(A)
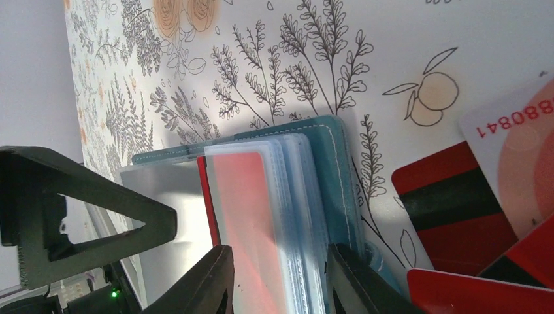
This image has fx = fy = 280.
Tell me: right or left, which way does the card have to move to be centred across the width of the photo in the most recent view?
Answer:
Left.
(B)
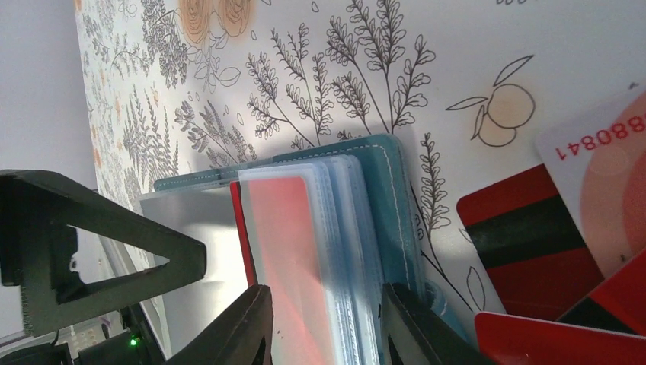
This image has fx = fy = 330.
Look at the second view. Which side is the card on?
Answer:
Right.
